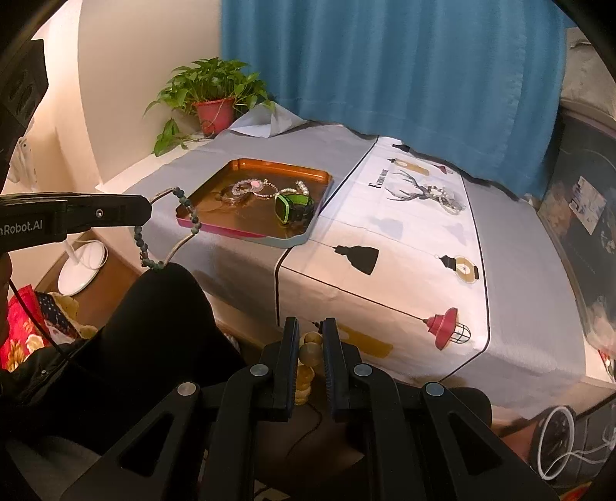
What's the green watch's width?
A: 37 millimetres B: 64 millimetres
B
The potted plant or the copper tray: which one is nearer the camera?
A: the copper tray B: the potted plant
A
distance camera the green watch
A: 202 millimetres B: 365 millimetres C: 112 millimetres D: 62 millimetres
B
